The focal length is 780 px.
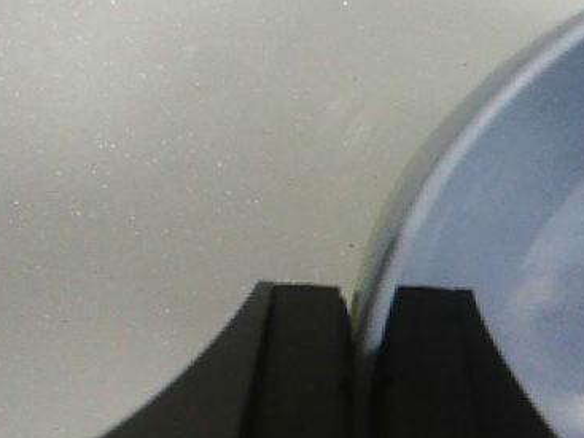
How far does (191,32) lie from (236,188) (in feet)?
0.14

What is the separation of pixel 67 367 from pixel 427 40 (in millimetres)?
127

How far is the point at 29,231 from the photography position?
0.681 feet

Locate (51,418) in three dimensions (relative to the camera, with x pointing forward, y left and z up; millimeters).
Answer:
(216, 62, -52)

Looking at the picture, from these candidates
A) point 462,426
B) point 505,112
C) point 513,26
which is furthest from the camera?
point 513,26

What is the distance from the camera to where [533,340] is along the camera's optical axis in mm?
164

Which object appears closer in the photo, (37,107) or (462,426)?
(462,426)

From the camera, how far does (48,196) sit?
8.11 inches

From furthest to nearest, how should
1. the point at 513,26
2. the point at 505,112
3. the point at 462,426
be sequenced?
the point at 513,26 > the point at 505,112 > the point at 462,426

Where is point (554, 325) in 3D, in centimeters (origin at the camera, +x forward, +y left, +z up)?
(16.3, -5.6, -2.3)

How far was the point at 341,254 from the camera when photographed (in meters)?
0.21

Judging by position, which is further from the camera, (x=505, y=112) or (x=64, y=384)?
(x=64, y=384)

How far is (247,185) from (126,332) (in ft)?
0.16

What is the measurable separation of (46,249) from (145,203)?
0.090 ft

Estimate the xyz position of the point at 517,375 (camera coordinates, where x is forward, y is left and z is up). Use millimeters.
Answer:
(164, -48, -33)

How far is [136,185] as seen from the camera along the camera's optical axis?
206 mm

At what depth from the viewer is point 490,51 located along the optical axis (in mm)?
201

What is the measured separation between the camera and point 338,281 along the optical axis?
0.693 feet

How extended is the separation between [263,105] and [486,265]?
0.08 metres

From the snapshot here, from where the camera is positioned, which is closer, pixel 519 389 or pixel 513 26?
pixel 519 389

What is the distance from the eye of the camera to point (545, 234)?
0.16m

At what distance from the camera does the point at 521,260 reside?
0.16 metres

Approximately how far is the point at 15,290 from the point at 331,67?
0.10m
